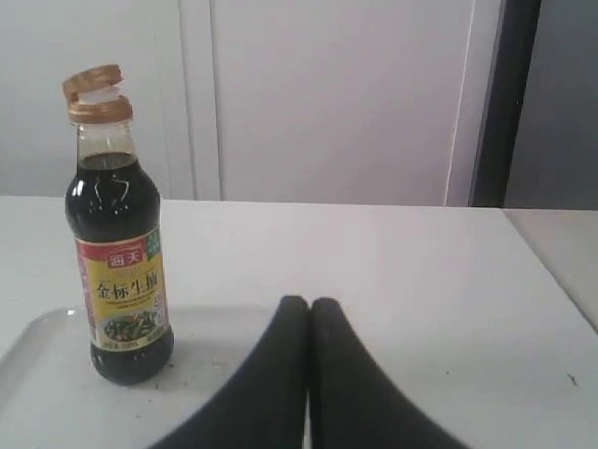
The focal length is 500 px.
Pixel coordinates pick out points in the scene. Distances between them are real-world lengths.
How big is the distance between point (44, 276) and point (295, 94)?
2.324ft

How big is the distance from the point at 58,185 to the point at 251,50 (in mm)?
575

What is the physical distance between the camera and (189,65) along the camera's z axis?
1108 millimetres

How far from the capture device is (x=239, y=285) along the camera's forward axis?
563 millimetres

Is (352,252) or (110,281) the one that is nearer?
(110,281)

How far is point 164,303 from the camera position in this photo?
0.418 m

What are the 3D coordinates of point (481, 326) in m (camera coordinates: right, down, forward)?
(0.180, 0.100, 0.500)

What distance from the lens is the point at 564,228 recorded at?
705 mm

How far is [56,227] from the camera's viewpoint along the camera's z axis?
0.695 meters

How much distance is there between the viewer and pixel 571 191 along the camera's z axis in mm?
1006

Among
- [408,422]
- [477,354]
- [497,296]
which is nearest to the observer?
[408,422]

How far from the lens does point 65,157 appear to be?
1210 mm

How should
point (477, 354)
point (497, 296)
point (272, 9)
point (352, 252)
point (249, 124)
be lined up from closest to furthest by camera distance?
point (477, 354) → point (497, 296) → point (352, 252) → point (272, 9) → point (249, 124)

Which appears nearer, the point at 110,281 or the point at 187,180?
the point at 110,281

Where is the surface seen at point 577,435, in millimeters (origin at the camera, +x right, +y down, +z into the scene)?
(207, 156, 382)

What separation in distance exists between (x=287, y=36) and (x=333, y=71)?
124 mm

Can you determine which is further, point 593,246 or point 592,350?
point 593,246

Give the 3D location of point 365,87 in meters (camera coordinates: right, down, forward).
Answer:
(0.148, -0.306, 1.117)

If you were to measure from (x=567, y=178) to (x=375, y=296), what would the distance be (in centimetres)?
67.1

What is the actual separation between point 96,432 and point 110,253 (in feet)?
0.433

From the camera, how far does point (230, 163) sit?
3.989ft

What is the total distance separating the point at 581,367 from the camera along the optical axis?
44.9 cm

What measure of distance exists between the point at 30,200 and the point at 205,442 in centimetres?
81.3
